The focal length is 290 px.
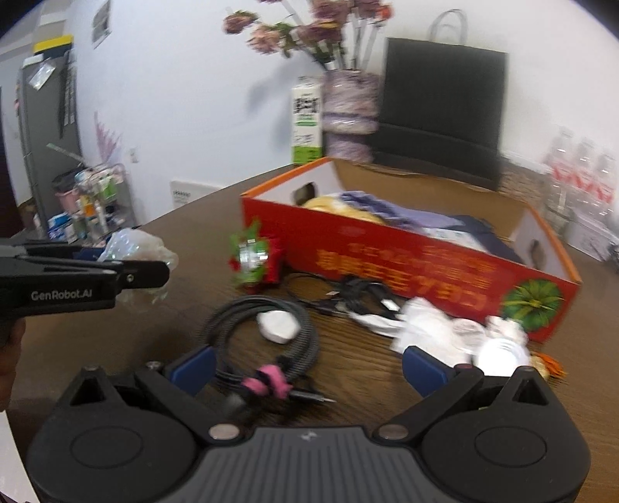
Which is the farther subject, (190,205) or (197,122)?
(197,122)

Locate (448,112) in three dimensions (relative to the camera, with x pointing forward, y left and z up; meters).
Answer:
(0.439, -0.268, 0.323)

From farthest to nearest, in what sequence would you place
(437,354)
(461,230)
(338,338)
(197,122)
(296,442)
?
1. (197,122)
2. (461,230)
3. (338,338)
4. (437,354)
5. (296,442)

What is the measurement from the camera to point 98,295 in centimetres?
12.1

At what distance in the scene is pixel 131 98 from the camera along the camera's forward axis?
3.526 ft

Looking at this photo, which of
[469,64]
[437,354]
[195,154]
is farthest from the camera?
[195,154]

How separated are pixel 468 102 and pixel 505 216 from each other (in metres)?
0.242

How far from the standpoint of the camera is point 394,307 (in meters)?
0.228

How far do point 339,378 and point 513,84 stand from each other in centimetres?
68.2

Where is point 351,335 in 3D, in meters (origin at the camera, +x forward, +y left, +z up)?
(0.224, -0.032, -0.044)

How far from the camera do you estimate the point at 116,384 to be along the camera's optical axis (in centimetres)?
7.1

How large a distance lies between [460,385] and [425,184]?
1.274 ft

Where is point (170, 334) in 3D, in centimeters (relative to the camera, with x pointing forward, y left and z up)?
(22.1, 11.9, -4.7)

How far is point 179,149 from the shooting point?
3.508 ft

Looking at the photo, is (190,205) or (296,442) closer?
(296,442)

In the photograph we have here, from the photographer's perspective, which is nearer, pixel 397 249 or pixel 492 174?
pixel 397 249

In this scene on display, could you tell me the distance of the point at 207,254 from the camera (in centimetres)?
32.8

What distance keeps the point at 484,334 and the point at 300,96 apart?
644 mm

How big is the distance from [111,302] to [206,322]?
10.3 centimetres

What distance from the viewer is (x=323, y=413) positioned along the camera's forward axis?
16.7 centimetres

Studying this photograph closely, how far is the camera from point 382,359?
20.4 cm

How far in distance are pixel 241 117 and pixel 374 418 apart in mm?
957

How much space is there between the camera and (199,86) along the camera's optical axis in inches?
33.26
